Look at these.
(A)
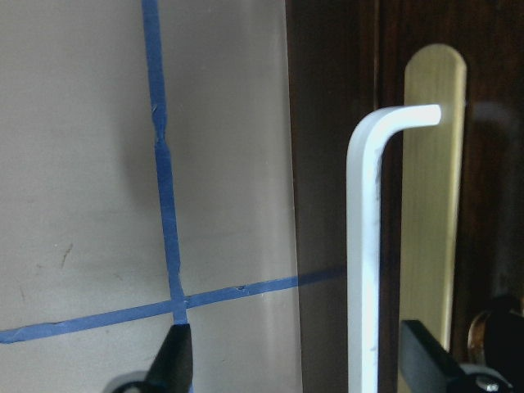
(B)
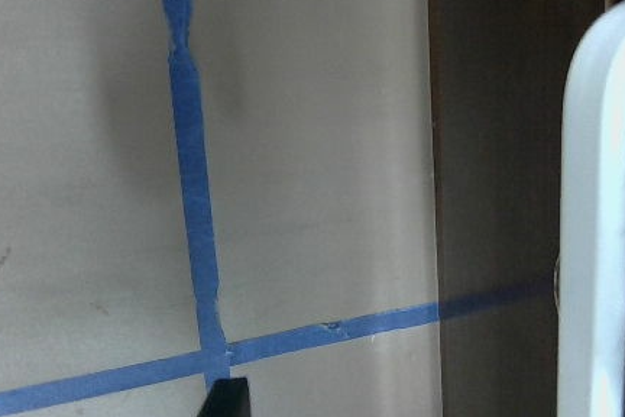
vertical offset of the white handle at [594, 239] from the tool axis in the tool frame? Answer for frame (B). Up: 4.6 cm
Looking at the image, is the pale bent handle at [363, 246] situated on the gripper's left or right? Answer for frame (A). Right
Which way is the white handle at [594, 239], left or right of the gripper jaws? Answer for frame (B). Right
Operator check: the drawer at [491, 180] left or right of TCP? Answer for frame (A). Right
